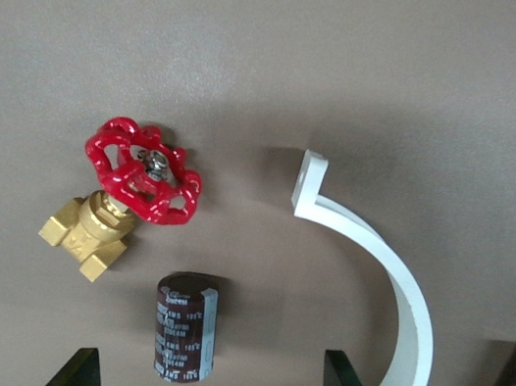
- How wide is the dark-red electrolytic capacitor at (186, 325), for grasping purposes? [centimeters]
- I'd put it at 2.8 centimeters.
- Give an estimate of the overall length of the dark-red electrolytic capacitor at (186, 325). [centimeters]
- I make the dark-red electrolytic capacitor at (186, 325) about 5.2 centimeters.
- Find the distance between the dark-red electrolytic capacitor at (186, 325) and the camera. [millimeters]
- Maybe 173 millimeters.
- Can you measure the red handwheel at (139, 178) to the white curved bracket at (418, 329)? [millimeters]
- That's roughly 139 millimeters.
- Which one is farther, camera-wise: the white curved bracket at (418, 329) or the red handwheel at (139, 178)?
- The white curved bracket lies farther out.
